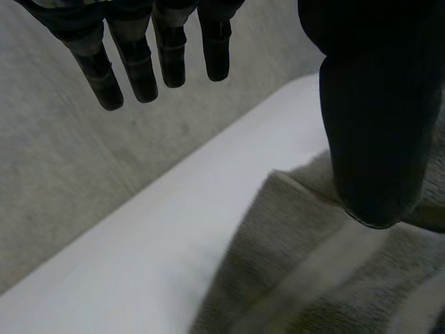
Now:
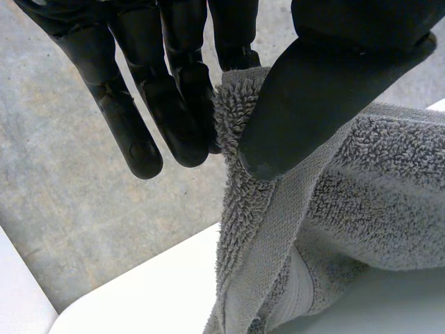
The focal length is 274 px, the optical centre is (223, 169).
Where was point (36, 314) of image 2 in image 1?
out of view
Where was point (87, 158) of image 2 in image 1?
out of view
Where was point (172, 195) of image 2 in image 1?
[12, 223]
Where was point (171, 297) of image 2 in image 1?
out of view
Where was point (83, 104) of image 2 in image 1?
out of view
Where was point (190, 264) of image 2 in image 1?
[33, 298]
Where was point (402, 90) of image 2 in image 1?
[247, 82]
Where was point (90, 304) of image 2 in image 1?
out of view
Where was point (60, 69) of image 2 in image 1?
out of view
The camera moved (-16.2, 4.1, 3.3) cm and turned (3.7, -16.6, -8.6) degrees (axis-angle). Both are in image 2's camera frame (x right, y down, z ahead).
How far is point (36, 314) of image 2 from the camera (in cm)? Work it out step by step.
Same point in image 1: out of view, so can't triangulate
Depth ≈ 51.5 cm
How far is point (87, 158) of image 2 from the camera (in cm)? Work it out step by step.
Same point in image 1: out of view, so can't triangulate
Depth ≈ 58.2 cm
